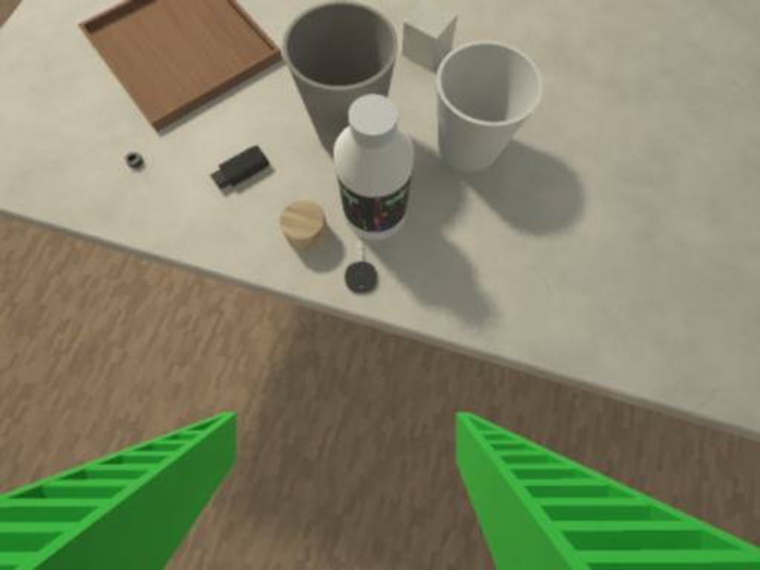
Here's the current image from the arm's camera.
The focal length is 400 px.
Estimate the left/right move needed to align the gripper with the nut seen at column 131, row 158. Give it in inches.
left: 9 inches
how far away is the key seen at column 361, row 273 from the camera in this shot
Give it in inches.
13 inches
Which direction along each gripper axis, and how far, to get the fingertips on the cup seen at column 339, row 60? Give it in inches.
left: 1 inch, up: 9 inches, forward: 8 inches
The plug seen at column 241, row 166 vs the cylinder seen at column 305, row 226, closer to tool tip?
the cylinder
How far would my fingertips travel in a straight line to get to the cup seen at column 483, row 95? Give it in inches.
13 inches
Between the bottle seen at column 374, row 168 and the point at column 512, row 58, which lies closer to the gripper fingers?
the bottle seen at column 374, row 168
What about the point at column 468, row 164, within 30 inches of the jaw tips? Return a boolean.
true
